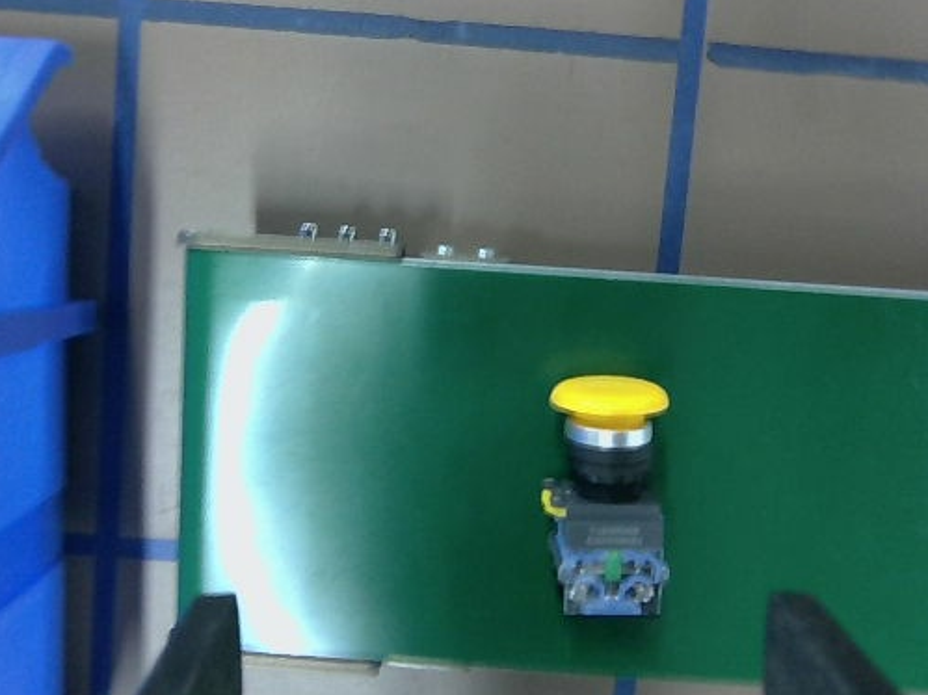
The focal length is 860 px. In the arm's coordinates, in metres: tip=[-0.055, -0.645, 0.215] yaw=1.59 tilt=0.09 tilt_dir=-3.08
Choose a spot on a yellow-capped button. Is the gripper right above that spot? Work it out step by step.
Yellow-capped button: at (597, 400)
Spot straight below the gripper: (483, 446)
Gap right in the picture ~ 0.040 m
Gap up in the picture ~ 0.017 m
Picture right, in the arm's axes = (cos(yaw), sin(yaw)) = (cos(1.59), sin(1.59)) = (-0.019, 1.000)
Picture up, in the arm's axes = (-sin(yaw), cos(yaw)) = (-1.000, -0.019)
Move = gap right * picture right + gap up * picture up = 0.040 * (-0.019, 1.000) + 0.017 * (-1.000, -0.019) = (-0.018, 0.040) m
Goal = tip + move = (-0.055, -0.645) + (-0.018, 0.040) = (-0.073, -0.605) m
Length of the move = sqrt((-0.018)**2 + 0.040**2) = 0.044 m
Lined up (within 0.02 m)? 0.044 >= 0.02, so no
